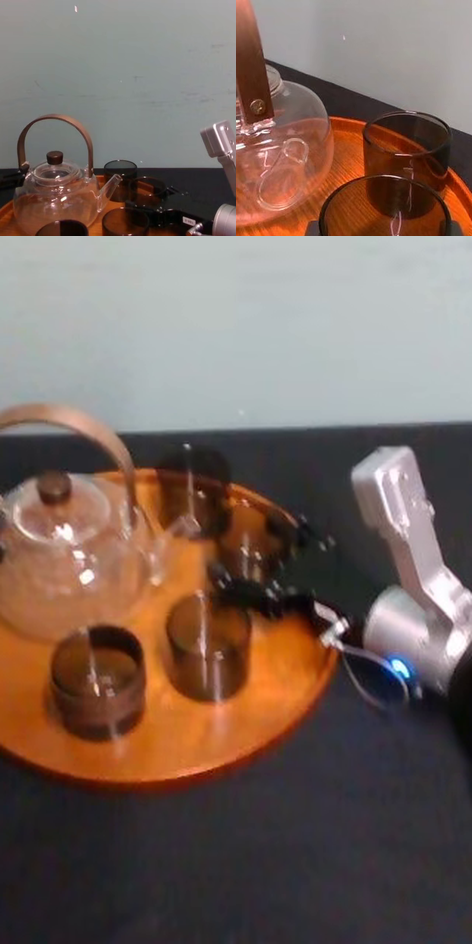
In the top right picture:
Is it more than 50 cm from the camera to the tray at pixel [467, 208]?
no
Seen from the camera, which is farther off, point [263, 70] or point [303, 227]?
point [303, 227]
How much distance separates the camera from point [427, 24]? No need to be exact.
35 cm
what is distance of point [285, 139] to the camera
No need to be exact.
21 cm
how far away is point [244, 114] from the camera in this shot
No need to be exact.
19 cm
